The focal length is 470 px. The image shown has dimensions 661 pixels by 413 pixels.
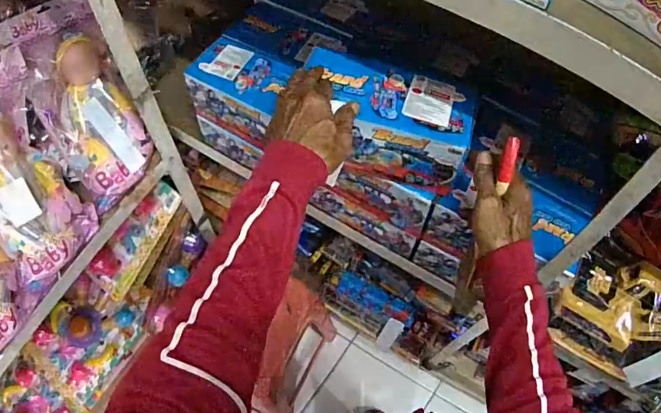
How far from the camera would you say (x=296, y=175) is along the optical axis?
404 mm

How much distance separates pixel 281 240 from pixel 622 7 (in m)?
0.370

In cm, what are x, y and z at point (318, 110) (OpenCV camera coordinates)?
(-1.1, -9.0, 43.5)

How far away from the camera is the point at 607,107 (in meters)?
0.677

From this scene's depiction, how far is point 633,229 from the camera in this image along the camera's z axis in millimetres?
670

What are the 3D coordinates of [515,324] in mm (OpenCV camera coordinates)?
(170, 107, 399)

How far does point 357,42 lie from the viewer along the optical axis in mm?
725

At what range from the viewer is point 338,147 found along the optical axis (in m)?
0.440

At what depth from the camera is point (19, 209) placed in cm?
66.1

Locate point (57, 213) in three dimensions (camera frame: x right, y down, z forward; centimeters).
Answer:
(-46.1, 1.5, 70.4)

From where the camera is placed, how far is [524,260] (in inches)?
16.06

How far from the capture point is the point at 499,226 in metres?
0.416

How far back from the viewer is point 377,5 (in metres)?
0.781
